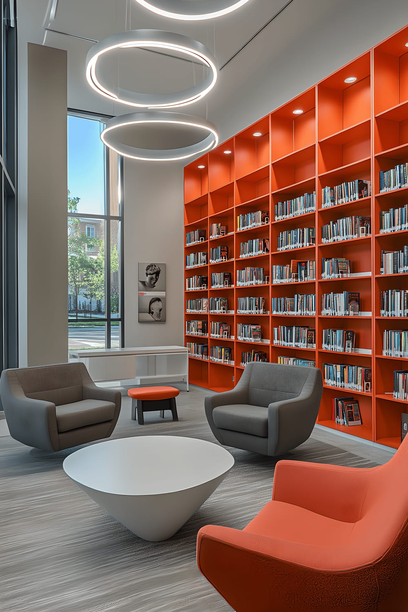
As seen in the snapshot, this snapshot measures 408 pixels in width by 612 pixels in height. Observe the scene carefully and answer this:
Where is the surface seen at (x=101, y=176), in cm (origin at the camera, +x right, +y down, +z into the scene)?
(-189, -240, 814)

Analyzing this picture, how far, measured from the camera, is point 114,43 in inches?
138

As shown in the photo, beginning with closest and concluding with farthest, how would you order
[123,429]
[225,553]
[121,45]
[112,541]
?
[225,553] → [112,541] → [121,45] → [123,429]

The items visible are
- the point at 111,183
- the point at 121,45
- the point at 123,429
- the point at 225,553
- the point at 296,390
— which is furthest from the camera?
the point at 111,183

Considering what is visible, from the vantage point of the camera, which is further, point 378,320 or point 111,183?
point 111,183

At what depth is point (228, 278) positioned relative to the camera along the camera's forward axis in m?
7.21

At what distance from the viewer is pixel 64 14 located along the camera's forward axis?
5.35m

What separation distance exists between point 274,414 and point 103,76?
11.6 ft

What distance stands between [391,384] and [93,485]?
326 centimetres

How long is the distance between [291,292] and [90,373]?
3.23m

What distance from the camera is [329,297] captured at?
5.04 meters

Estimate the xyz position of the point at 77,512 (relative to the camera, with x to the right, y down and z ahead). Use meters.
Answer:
(-0.87, 1.42, 3.03)

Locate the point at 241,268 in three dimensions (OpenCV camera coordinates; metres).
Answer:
(0.59, -0.58, 6.86)

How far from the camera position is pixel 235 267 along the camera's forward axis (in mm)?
6832

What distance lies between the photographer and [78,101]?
7.54m

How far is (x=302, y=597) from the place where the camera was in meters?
1.49

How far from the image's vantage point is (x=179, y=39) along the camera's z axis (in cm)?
359

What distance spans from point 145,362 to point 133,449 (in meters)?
4.37

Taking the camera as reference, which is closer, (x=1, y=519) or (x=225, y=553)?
(x=225, y=553)

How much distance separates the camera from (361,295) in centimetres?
498

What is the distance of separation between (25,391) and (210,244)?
14.3 ft

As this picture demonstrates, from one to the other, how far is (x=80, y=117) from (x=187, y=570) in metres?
7.65

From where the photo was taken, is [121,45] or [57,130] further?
[57,130]
